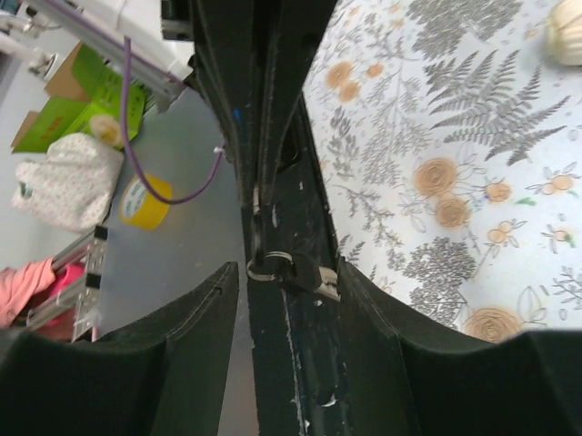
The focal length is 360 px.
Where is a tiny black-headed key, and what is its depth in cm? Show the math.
Location: (302, 274)
Endpoints: (307, 291), (312, 258)
Apparent span = √((312 − 307)² + (291 − 258)²) = 33 px
Real span ≈ 1.7 cm
Depth = focal length × real span ÷ apparent span = 360 × 1.7 ÷ 33 = 18.5 cm
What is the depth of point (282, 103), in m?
0.149
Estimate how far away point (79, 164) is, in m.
0.734
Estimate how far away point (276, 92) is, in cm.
14.5
